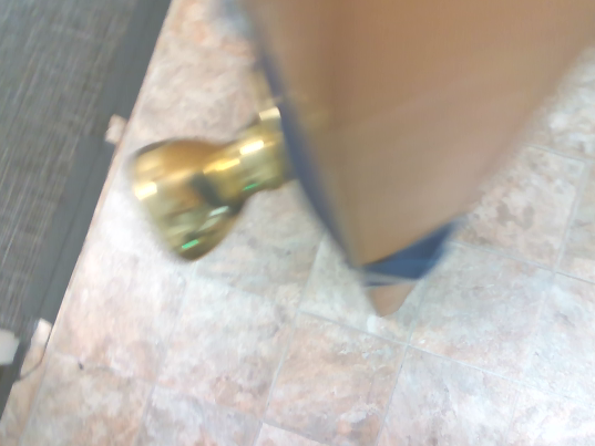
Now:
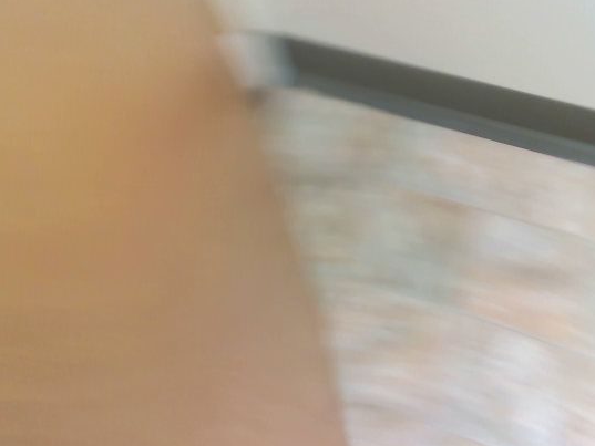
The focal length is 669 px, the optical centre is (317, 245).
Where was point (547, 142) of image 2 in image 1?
out of view
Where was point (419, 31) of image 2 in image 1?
out of view
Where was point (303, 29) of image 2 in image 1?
out of view
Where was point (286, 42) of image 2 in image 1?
out of view
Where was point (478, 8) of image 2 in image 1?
out of view
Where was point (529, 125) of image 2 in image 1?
out of view
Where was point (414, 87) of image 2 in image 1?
out of view
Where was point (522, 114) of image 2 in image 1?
out of view
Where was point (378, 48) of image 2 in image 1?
out of view
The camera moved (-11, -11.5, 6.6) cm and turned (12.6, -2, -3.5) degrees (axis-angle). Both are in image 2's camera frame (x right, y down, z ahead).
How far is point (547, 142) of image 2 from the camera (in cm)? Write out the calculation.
Same point in image 1: out of view, so can't triangulate
Depth by eye ≈ 128.7 cm
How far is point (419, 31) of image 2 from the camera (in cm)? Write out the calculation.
Same point in image 1: out of view, so can't triangulate
Depth by eye ≈ 115.4 cm
